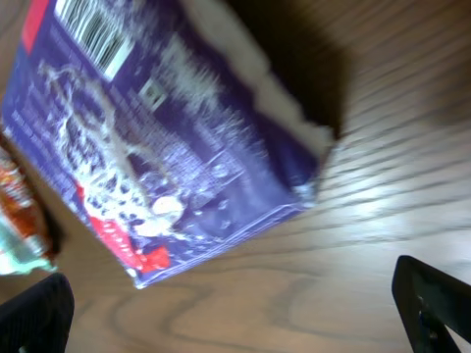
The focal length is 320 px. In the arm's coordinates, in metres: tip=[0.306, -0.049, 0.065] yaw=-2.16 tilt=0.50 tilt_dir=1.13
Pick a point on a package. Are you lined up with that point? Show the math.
Package: at (154, 123)
Going straight down, the gripper lands at: (261, 236)
Gap right in the image ~ -0.038 m
Gap up in the image ~ 0.039 m
Image right, in the arm's axes = (cos(yaw), sin(yaw)) = (cos(-2.16), sin(-2.16)) = (-0.556, -0.831)
Image up, in the arm's axes = (-sin(yaw), cos(yaw)) = (0.831, -0.556)
Move = gap right * image right + gap up * image up = -0.038 * (-0.556, -0.831) + 0.039 * (0.831, -0.556) = (0.054, 0.010) m
New position = tip + move = (0.306, -0.049) + (0.054, 0.010) = (0.360, -0.039) m
Distance to move = sqrt(0.054**2 + 0.010**2) = 0.055 m
Lined up (within 0.02 m)? 0.055 >= 0.02, so no
